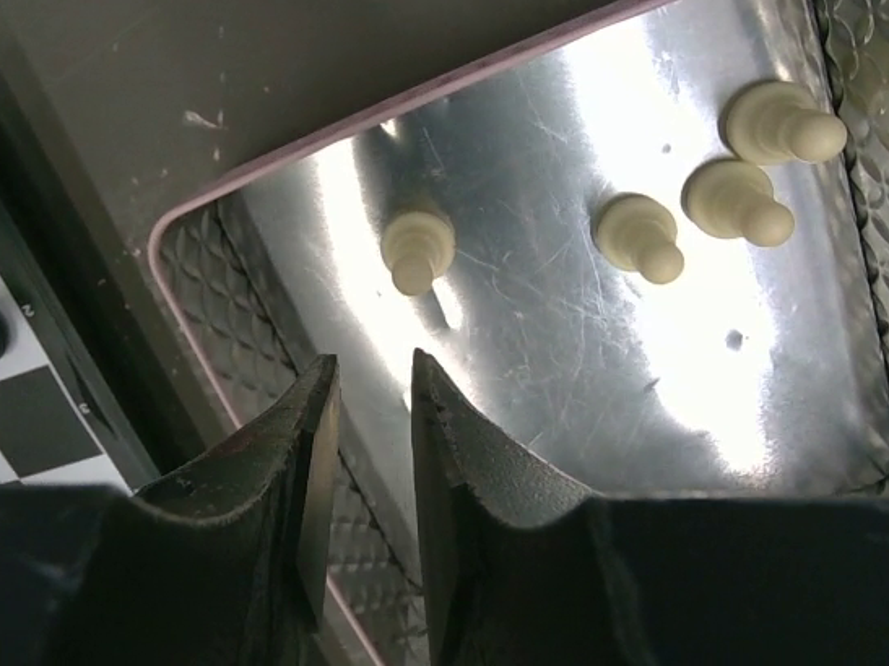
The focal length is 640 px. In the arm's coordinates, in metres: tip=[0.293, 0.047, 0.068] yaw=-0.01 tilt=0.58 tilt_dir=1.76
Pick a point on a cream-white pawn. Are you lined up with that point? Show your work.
Cream-white pawn: pixel (636, 231)
Where the gripper would land: (398, 297)
Offset right in the image ≈ 0.065 m
Offset up in the image ≈ 0.028 m
Image right, in the arm's axes = (cos(yaw), sin(yaw)) = (cos(-0.01), sin(-0.01)) = (1.000, -0.010)
Image up, in the arm's axes = (-sin(yaw), cos(yaw)) = (0.010, 1.000)
Move = offset right × image right + offset up × image up = 0.065 × (1.000, -0.010) + 0.028 × (0.010, 1.000) = (0.065, 0.027) m
New position = tip + move = (0.293, 0.047) + (0.065, 0.027) = (0.358, 0.074) m
Distance to move = √(0.065² + 0.027²) = 0.070 m
Lined up (within 0.02 m)? 0.070 ≥ 0.02, so no
